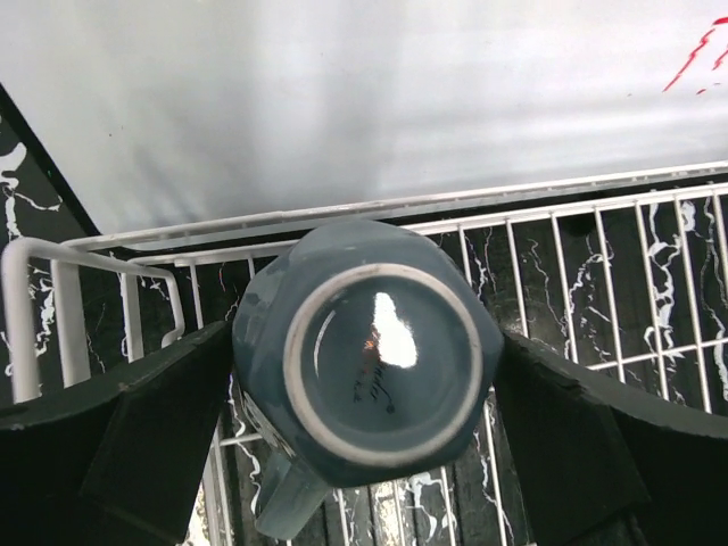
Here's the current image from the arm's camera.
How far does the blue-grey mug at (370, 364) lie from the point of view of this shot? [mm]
Estimated at 98 millimeters.
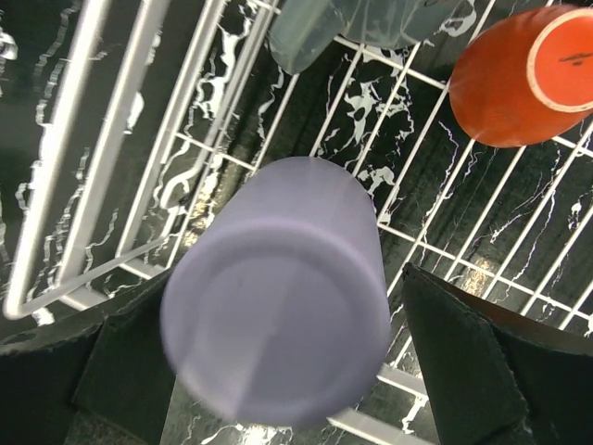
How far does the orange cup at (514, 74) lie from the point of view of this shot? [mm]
Estimated at 149 millimeters.
